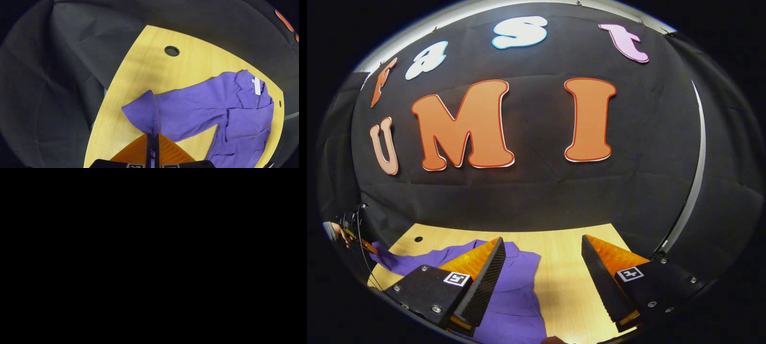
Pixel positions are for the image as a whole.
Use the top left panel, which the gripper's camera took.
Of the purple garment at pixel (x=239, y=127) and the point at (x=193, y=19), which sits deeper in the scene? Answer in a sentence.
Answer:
Depth comparison of the purple garment at pixel (x=239, y=127) and the point at (x=193, y=19): the farther is the point at (x=193, y=19).
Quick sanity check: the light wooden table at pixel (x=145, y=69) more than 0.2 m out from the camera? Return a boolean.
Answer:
true
